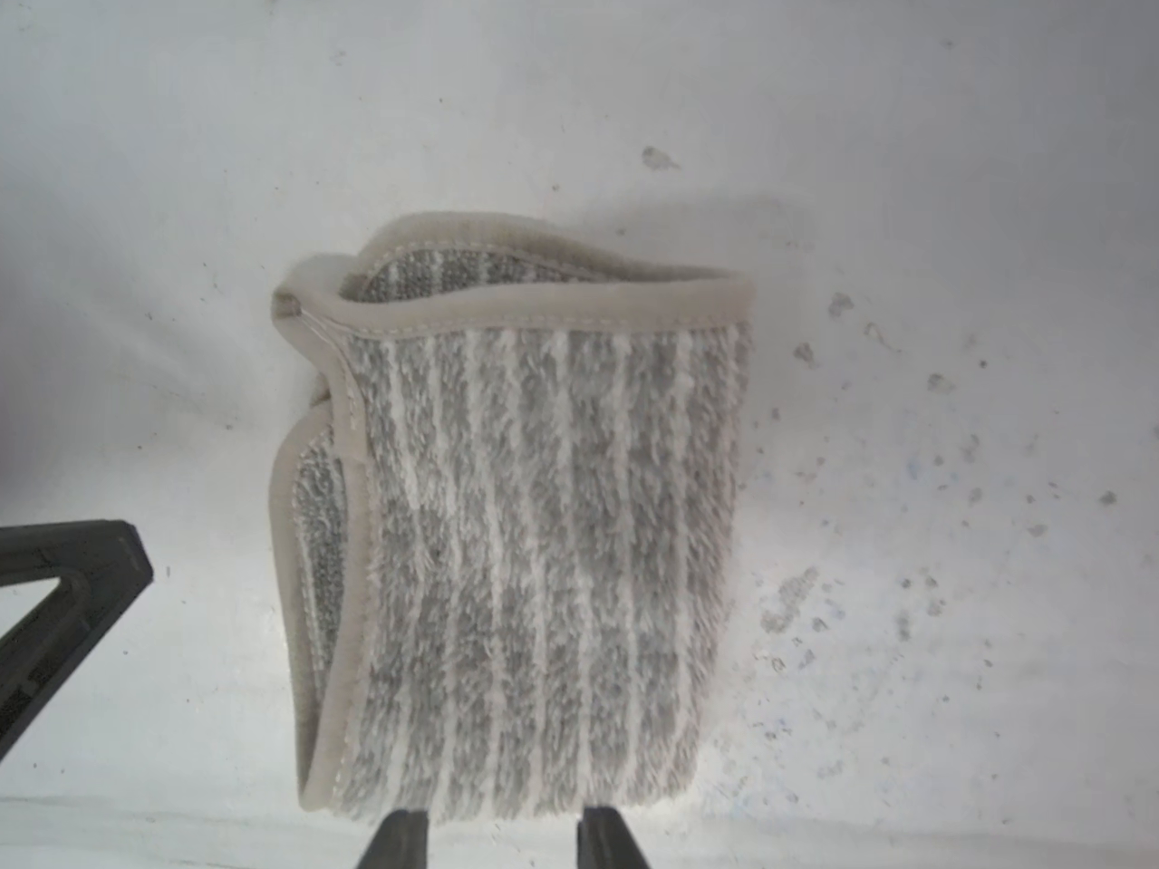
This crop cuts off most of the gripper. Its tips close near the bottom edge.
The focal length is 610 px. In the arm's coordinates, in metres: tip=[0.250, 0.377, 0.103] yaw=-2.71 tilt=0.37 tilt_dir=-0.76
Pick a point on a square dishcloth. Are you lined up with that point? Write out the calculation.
Square dishcloth: at (530, 554)
Where the gripper would land: (550, 658)
Gap right in the picture ~ -0.006 m
Gap up in the picture ~ 0.026 m
Picture right, in the arm's axes = (cos(yaw), sin(yaw)) = (cos(-2.71), sin(-2.71)) = (-0.908, -0.418)
Picture up, in the arm's axes = (-sin(yaw), cos(yaw)) = (0.418, -0.908)
Move = gap right * picture right + gap up * picture up = -0.006 * (-0.908, -0.418) + 0.026 * (0.418, -0.908) = (0.016, -0.021) m
New position = tip + move = (0.250, 0.377) + (0.016, -0.021) = (0.266, 0.356) m
Length of the move = sqrt(0.016**2 + (-0.021)**2) = 0.026 m
Lined up (within 0.02 m)? 0.026 >= 0.02, so no
